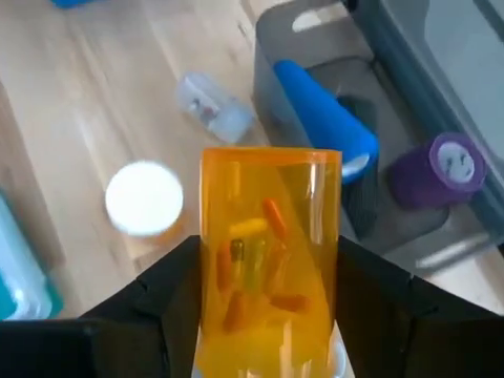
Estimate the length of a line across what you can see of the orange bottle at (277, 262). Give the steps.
Physical span ~ 3.5 cm
Endpoints: (202, 262), (336, 262)
Span in the image = 336 - 202 = 134 px
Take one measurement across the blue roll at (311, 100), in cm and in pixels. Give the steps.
Physical span ~ 10.5 cm
Endpoints: (279, 61), (368, 170)
Span in the image = sqrt((368 - 279)**2 + (170 - 61)**2) = 141 px
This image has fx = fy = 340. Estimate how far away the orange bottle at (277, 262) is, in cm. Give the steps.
Distance from the camera = focal length * physical span / span in the image = 340 * 3.5 / 134 = 8.9 cm
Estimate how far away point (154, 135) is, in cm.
28.4
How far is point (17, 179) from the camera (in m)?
0.264
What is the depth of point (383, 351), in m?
0.070
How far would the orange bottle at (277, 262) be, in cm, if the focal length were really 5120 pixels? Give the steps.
Distance from the camera = focal length * physical span / span in the image = 5120 * 3.5 / 134 = 133.7 cm
